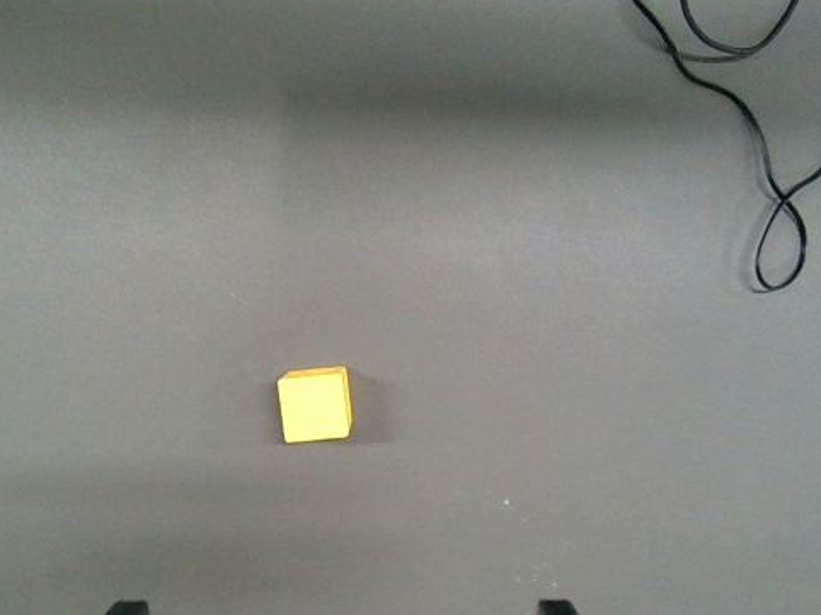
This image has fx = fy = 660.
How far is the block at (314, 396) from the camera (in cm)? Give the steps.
Physical size ≈ 5.4 cm
Opposite edges: (311, 370), (319, 440)
Size in pixels = √((319 - 311)² + (440 - 370)²) = 70 px
Depth = focal length · physical size / size in pixels = 660 · 5.4 / 70 = 50.9 cm
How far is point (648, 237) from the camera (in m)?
0.534
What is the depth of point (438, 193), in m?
0.532
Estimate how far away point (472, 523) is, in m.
0.572
